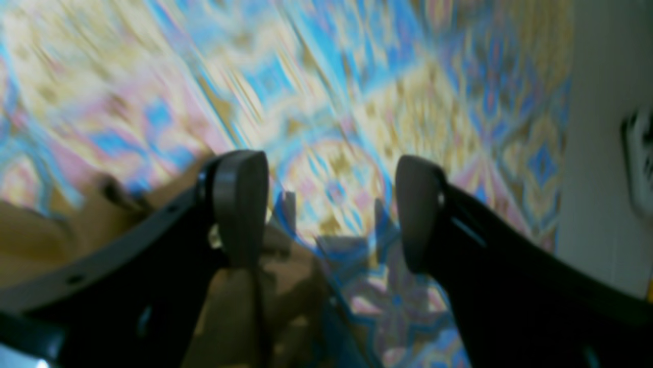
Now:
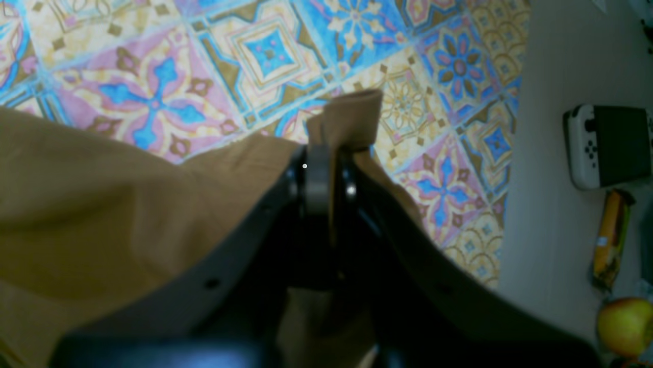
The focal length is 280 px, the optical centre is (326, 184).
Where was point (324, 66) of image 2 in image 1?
[332, 93]
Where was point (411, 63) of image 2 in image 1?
[432, 80]
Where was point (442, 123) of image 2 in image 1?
[472, 149]
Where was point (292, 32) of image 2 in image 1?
[294, 58]
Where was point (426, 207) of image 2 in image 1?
hidden
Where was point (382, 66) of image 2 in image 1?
[399, 86]
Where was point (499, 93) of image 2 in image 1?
[543, 105]
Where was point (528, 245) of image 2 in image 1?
hidden
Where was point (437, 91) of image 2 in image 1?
[465, 109]
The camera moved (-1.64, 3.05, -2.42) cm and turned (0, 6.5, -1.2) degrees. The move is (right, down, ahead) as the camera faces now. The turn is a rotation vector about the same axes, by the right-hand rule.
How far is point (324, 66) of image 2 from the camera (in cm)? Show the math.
In image 1: (332, 93)
Lens distortion: small
Without the rotation = (332, 93) rotated by (0, -6.5, 1.2) degrees = (302, 92)
Shift in y = 92 − 66 = 26 px
Pixels from centre = 92 − 184 = -92 px
Depth = (focal length × move down − pixels from centre × move ahead) / shift = (280 × 3.05 − (-92) × (-2.42)) / 26 = (854 − 222.64) / 26 = 631.36 / 26 = 24.3 cm
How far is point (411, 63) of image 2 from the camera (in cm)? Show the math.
In image 1: (432, 80)
Lens distortion: small
Without the rotation = (432, 80) rotated by (0, -6.5, 1.2) degrees = (399, 86)
Shift in y = 86 − 63 = 23 px
Pixels from centre = 86 − 184 = -98 px
Depth = (focal length × move down − pixels from centre × move ahead) / shift = (280 × 3.05 − (-98) × (-2.42)) / 23 = (854 − 237.16) / 23 = 616.84 / 23 = 26.8 cm
